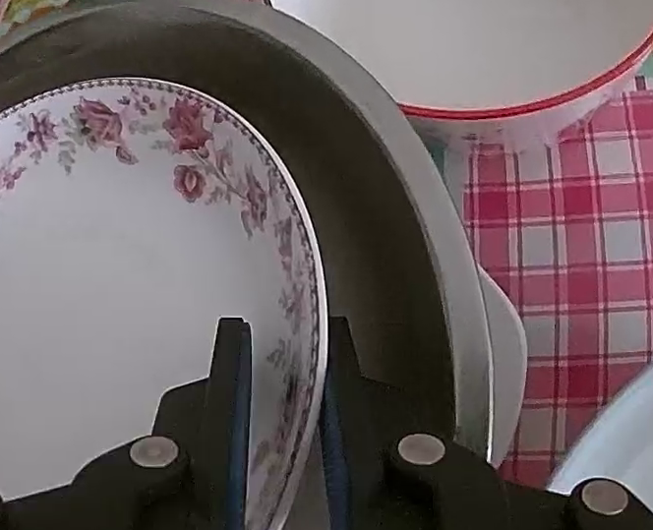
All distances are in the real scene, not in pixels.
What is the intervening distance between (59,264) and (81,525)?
12.2 centimetres

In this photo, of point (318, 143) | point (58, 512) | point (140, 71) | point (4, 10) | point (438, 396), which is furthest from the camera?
point (4, 10)

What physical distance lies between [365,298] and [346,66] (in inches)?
2.05

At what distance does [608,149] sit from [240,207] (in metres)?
0.111

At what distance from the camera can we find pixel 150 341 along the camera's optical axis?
154 millimetres

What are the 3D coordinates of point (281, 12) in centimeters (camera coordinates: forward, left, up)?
(14.2, 1.1, 6.3)

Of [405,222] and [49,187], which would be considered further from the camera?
[49,187]

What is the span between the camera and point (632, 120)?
16.7 centimetres

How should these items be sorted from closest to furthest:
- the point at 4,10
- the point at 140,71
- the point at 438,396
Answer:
1. the point at 438,396
2. the point at 140,71
3. the point at 4,10

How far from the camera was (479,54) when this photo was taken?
0.183 m

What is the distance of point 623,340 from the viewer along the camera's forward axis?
155 millimetres

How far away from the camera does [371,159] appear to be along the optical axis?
0.439 ft

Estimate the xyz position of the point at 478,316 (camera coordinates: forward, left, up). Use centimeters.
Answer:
(11.1, -2.8, -1.0)

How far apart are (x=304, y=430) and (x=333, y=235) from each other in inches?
1.90

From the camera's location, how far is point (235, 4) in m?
0.146

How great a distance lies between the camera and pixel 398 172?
0.123 meters

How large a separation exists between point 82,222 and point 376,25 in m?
0.115

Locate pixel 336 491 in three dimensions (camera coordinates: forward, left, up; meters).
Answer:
(0.085, -0.002, -0.033)

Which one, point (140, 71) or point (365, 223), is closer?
point (365, 223)

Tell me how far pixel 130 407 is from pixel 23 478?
0.045 meters

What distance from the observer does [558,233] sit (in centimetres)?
16.8

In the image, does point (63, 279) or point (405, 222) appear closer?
point (405, 222)

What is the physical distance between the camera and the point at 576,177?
0.557 feet
